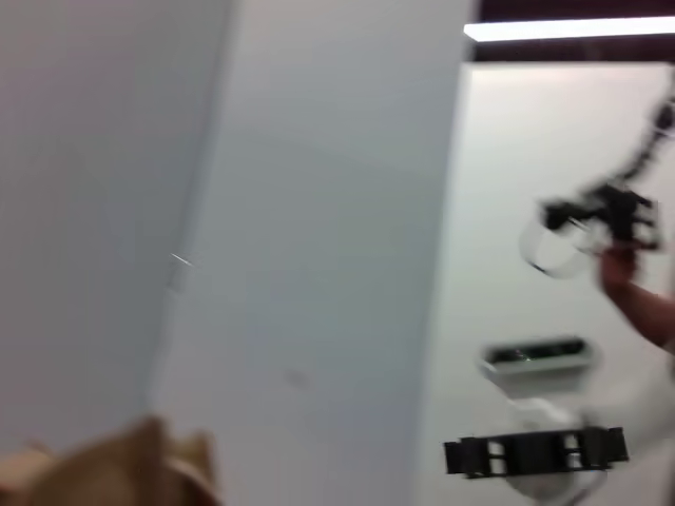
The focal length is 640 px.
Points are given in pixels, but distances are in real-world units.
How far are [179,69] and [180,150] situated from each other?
0.322 feet

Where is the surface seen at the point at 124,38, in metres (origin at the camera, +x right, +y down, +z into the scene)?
(-0.222, -0.236, 0.702)

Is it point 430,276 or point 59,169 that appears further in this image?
point 430,276

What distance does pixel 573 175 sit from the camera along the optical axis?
5.017ft

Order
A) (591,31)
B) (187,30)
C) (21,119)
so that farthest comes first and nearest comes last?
1. (591,31)
2. (187,30)
3. (21,119)

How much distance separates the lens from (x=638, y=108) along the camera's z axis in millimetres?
1552

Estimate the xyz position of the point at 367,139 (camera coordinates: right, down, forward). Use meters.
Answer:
(0.057, -0.178, 0.980)

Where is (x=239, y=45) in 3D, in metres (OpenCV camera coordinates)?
(-0.126, -0.292, 0.898)

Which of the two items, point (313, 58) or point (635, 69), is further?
point (635, 69)

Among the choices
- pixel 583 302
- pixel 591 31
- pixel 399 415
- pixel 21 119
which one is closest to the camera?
pixel 21 119

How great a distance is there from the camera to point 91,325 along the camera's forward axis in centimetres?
70.7

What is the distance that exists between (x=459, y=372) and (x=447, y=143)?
57.1cm

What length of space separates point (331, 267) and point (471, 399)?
59.5 cm

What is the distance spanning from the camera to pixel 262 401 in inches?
35.49

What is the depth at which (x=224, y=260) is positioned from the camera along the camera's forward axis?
2.892ft

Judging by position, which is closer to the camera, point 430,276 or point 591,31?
point 430,276

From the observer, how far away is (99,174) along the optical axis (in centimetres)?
68.9

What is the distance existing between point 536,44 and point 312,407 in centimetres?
145.7

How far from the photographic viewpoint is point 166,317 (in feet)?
2.695

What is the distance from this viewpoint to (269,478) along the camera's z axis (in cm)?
90.5

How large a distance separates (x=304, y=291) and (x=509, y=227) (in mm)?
733

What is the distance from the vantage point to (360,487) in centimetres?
96.0

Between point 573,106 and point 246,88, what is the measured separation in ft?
3.226
